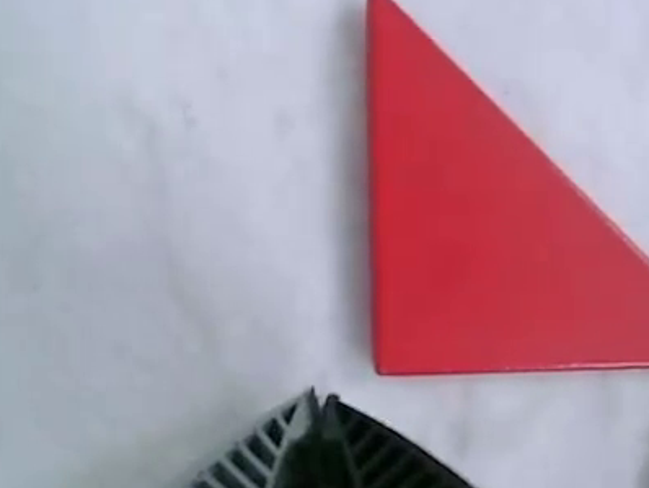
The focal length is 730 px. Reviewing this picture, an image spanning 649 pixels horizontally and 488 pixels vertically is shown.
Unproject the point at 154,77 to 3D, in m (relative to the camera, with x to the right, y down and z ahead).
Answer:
(-0.030, -0.029, 0.133)

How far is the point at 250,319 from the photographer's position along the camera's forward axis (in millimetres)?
131

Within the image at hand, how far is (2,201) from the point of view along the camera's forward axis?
0.430ft

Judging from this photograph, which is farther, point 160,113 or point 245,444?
point 160,113

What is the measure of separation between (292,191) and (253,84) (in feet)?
0.066

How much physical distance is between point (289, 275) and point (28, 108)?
0.053 meters

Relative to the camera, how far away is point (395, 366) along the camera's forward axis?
12.3 centimetres

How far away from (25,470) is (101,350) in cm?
2.4

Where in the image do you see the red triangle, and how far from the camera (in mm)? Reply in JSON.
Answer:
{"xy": [498, 239], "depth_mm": 125}

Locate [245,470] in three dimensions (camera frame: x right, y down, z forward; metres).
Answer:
(-0.012, 0.034, 0.109)

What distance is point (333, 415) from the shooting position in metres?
0.116

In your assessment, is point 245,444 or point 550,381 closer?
point 245,444

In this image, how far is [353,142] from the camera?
5.26 inches

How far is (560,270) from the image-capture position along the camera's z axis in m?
0.125

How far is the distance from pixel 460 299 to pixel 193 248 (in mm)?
48

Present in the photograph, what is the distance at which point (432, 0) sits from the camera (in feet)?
0.447

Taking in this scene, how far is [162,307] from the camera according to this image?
13.1 centimetres
